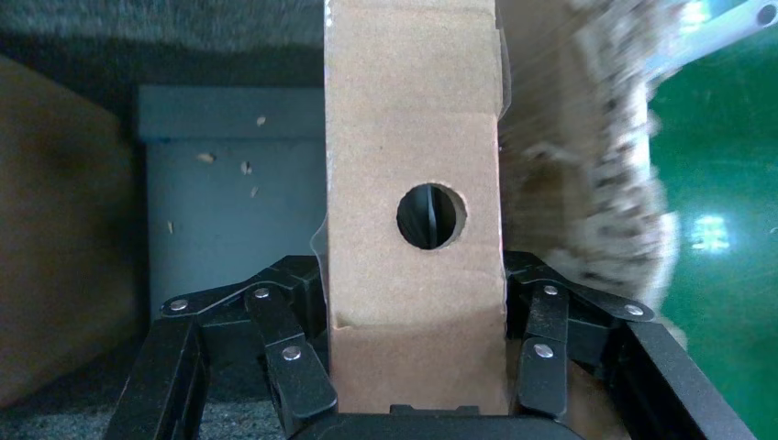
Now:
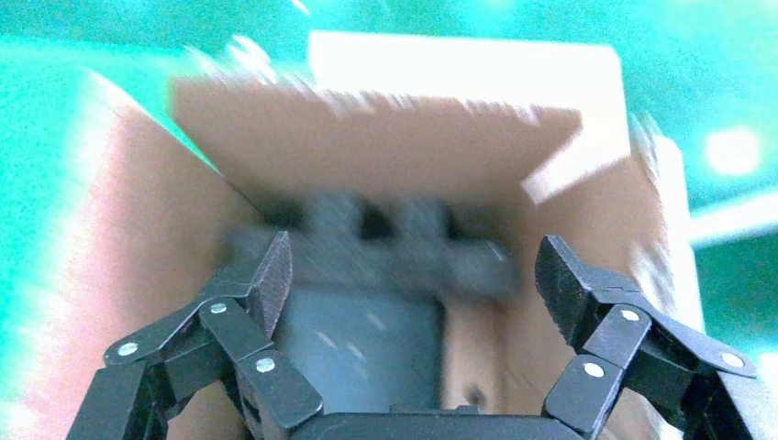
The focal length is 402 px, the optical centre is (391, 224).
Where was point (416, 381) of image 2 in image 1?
[293, 192]
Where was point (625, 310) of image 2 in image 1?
on the gripper
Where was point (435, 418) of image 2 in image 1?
on the gripper
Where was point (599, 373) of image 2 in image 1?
on the gripper
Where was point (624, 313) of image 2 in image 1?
on the gripper
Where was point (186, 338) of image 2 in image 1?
on the gripper
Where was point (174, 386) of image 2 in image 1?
on the gripper
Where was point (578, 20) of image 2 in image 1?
out of view
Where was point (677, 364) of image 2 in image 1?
on the gripper
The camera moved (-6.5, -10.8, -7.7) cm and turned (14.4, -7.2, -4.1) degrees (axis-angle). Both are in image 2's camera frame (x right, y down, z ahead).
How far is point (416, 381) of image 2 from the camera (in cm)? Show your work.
Same point in image 1: (293, 192)
Lens distortion: small
With the camera's turn undone = (293, 192) rotated by (-14.4, 7.2, 4.1) degrees = (344, 288)
Parallax in y = 288 - 381 = -93 px
Pixels from centre = 288 - 224 = 64 px
Depth = (focal length * move down - pixels from centre * move ahead) / parallax = (402 * (-10.8) - 64 * (-7.7)) / (-93) = (-4341.6 - (-492.8)) / (-93) = -3848.8 / (-93) = 41.4 cm
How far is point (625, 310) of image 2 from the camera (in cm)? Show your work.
Same point in image 1: it moves with the camera, so can't triangulate
Estimated depth: about 10.4 cm
